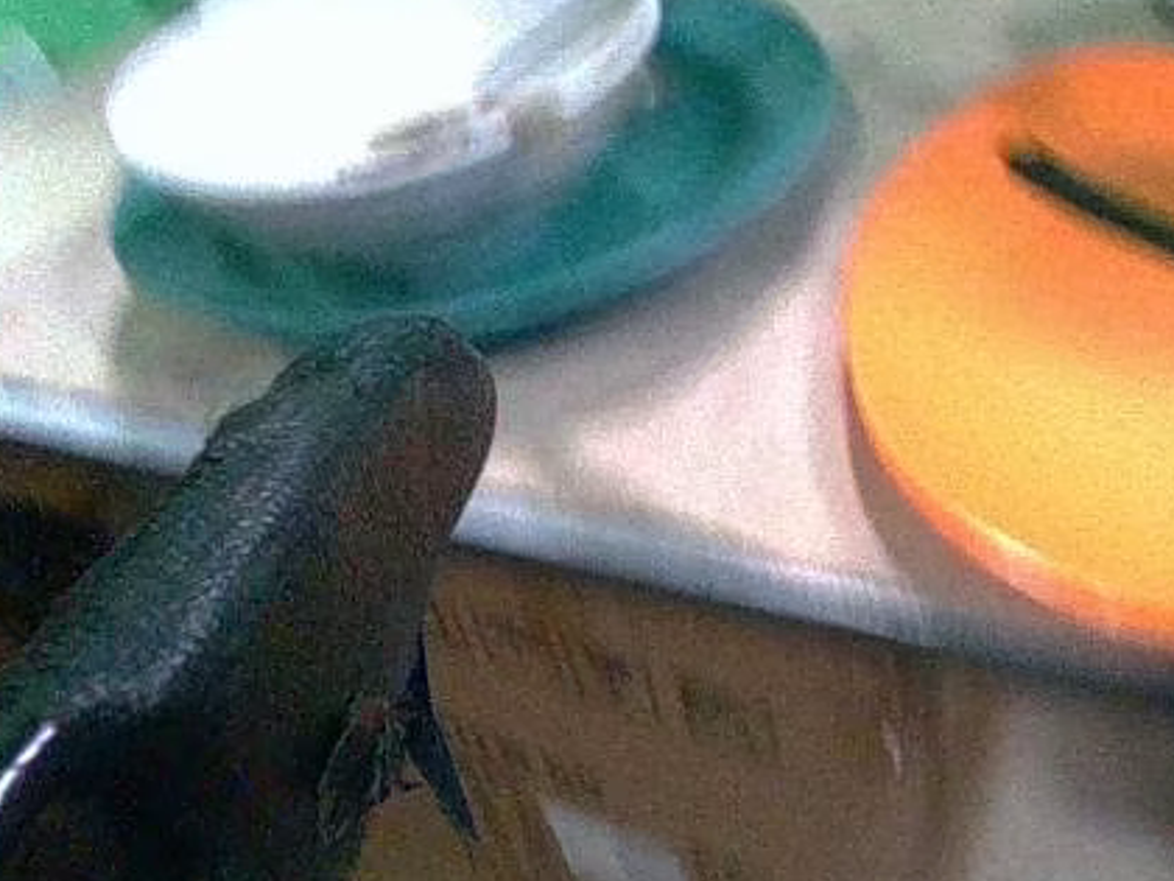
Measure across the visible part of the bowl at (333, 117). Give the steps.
Actual span ≈ 14.0 cm
Edge pixels: (141, 179), (658, 14)
Span in pixels = √((658 − 141)² + (179 − 14)²) = 543 px
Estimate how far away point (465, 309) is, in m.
0.29
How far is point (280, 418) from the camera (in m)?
0.07
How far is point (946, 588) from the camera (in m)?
0.23
